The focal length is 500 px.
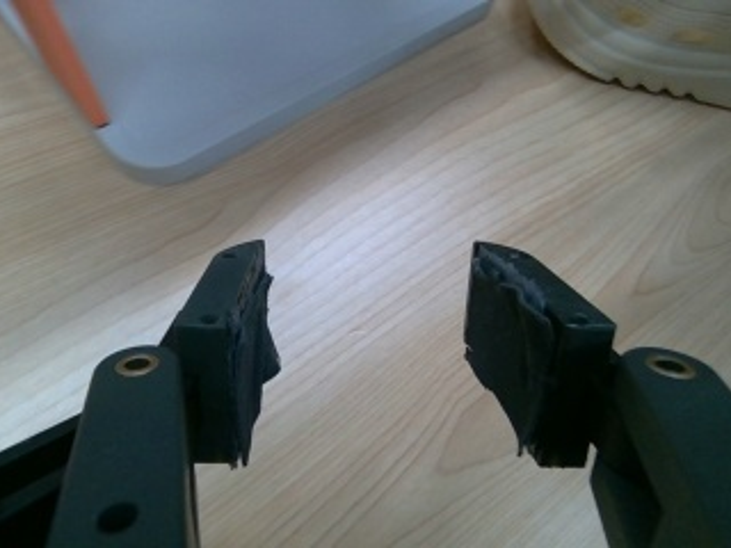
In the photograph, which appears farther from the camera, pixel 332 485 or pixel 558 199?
pixel 558 199

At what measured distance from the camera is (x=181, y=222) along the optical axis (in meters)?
0.192

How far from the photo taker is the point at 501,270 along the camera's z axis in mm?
96

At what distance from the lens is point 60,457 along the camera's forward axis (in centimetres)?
6.6

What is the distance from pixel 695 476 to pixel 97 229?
0.625 ft

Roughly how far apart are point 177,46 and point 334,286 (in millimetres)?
131

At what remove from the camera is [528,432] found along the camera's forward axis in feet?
0.276

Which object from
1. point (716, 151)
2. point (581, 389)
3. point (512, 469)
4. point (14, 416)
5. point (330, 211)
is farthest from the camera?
point (716, 151)

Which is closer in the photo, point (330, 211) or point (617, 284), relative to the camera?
point (330, 211)

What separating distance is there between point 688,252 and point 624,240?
0.034 meters

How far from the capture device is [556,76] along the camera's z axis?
0.286 metres

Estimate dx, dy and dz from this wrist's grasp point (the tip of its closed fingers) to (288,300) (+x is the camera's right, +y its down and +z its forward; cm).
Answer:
(-2.9, 0.8, 7.9)

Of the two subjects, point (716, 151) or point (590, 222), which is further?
point (716, 151)

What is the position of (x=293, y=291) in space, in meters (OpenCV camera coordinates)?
(-0.029, 0.007, 0.193)

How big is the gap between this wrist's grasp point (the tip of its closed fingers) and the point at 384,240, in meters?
0.103

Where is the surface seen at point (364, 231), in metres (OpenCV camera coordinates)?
(-0.001, -0.018, 0.212)

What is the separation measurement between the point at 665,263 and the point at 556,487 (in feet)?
0.412

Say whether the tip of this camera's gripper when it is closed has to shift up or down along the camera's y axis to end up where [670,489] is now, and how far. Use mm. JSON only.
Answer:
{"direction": "down", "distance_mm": 22}

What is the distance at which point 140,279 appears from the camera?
17.8 cm

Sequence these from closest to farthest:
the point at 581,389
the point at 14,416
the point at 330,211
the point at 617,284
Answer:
the point at 581,389
the point at 14,416
the point at 330,211
the point at 617,284

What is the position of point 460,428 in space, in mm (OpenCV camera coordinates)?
(35, 58, 188)

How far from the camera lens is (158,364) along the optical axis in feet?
0.229

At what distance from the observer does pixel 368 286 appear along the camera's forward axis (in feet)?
0.664

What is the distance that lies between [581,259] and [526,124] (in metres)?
0.077

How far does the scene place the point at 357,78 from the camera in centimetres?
24.3

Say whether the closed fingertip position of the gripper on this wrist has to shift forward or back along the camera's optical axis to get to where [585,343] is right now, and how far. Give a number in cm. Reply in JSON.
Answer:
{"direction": "back", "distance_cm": 3.6}

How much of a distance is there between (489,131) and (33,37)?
202mm
